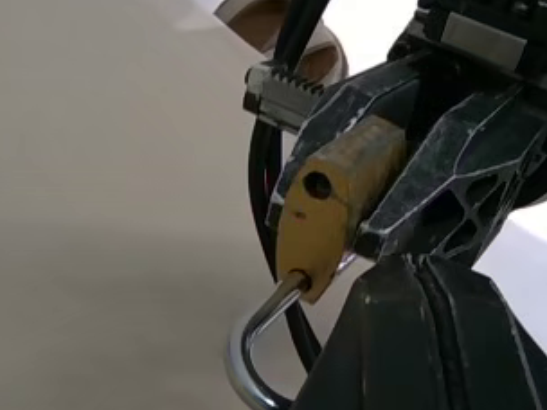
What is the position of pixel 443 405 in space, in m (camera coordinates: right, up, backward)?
(0.015, -0.018, -0.063)

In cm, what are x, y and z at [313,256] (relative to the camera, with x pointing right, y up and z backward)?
(0.7, -0.9, -11.9)

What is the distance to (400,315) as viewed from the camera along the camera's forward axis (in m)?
0.077

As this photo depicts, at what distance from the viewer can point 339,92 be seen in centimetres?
14.2

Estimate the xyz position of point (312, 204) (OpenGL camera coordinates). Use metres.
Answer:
(0.006, 0.000, -0.115)

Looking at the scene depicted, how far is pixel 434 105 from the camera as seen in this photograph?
15.7 centimetres

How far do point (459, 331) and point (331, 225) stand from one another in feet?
0.150

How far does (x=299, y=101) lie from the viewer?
0.589 feet

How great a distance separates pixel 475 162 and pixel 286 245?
3.7cm

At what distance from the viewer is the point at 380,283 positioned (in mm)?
89

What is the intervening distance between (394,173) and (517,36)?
2.18 inches

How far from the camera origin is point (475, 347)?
0.229ft

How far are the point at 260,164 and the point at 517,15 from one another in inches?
3.00

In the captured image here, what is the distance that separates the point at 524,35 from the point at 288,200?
0.075 m

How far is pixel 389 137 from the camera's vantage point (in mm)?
126

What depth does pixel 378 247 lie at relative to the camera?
0.114 m

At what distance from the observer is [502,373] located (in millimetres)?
66
